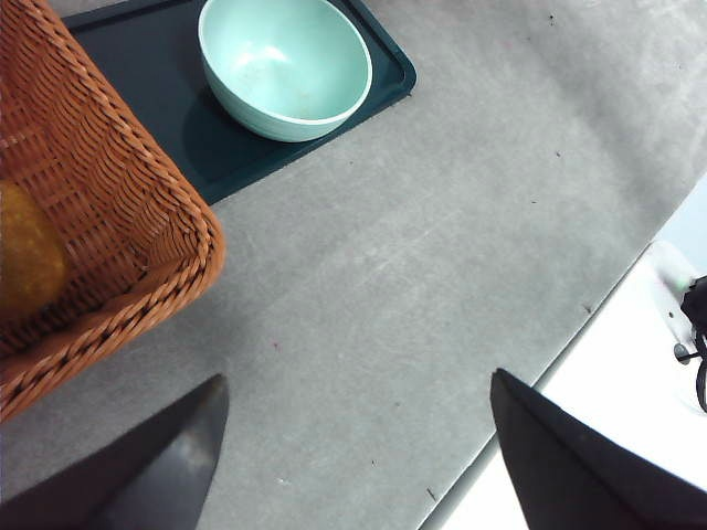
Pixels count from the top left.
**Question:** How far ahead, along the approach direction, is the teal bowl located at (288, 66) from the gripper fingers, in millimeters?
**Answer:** 327 millimetres

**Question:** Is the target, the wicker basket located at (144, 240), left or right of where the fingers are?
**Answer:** Left

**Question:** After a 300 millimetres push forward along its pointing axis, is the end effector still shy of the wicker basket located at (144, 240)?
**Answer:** No

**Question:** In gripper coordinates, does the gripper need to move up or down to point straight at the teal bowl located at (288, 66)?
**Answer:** Up

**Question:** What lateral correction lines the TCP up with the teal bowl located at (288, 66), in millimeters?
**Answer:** Left 59 millimetres

